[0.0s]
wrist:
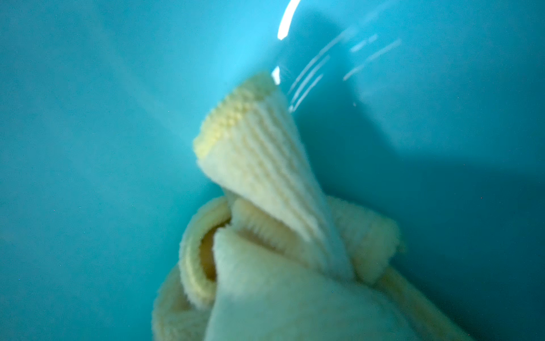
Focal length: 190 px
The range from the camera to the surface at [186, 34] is 5.9 cm.
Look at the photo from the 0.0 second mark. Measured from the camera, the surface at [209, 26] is 5.8 cm away.
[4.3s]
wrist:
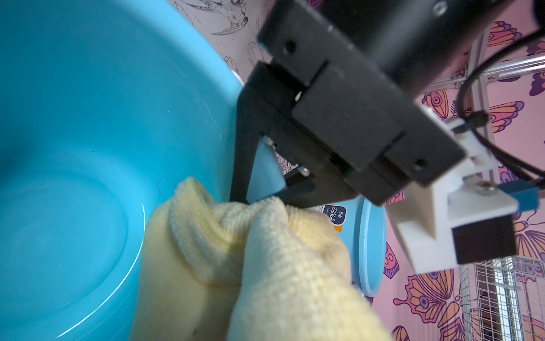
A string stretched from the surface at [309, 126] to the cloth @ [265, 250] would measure 3.9 cm.
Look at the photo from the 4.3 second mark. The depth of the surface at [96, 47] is 8.5 cm.
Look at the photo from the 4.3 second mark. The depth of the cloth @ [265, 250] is 5.9 cm.
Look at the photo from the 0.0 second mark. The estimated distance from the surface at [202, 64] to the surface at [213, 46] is 0.6 cm.
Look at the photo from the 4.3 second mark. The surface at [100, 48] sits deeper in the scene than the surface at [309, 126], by 2.2 cm.
